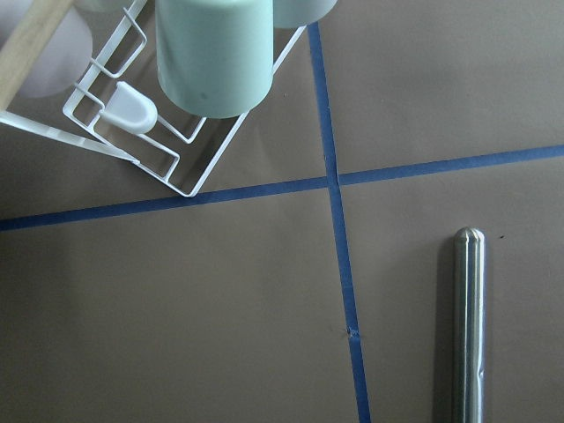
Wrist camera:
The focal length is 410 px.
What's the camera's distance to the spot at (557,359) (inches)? The depth of the spot at (557,359) is 13.8 in.
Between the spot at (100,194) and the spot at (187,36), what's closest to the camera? Between the spot at (100,194) and the spot at (187,36), the one more in the foreground is the spot at (187,36).
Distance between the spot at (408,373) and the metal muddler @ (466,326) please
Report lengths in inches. The spot at (408,373) and the metal muddler @ (466,326) are 2.5 in apart.
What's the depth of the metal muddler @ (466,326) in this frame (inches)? Looking through the camera, the metal muddler @ (466,326) is about 13.4 in away.
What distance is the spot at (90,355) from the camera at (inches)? As far as I can tell, the spot at (90,355) is 14.1 in from the camera.
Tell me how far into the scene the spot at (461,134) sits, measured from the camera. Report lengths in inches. The picture puts the spot at (461,134) at a depth of 13.7 in.
